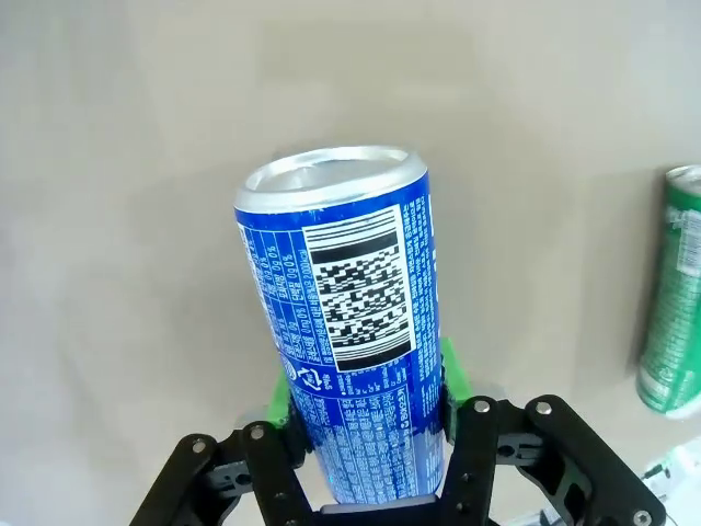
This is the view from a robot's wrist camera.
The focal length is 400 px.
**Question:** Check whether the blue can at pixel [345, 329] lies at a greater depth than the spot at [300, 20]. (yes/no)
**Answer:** No

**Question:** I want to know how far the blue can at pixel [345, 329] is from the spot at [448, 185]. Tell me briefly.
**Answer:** 8.4 cm or so.

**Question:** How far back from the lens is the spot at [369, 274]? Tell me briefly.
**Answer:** Roughly 9.7 cm from the viewpoint.

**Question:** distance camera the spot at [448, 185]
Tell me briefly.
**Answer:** Around 15.6 cm.

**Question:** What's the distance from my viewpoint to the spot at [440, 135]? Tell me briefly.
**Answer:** 14.7 cm.

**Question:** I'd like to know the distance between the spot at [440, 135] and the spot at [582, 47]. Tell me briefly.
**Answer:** Roughly 7.8 cm.

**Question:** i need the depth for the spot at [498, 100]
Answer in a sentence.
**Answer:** It's roughly 14.1 cm from the lens.

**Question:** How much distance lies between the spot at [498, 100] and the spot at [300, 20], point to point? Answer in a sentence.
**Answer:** That's roughly 8.3 cm.

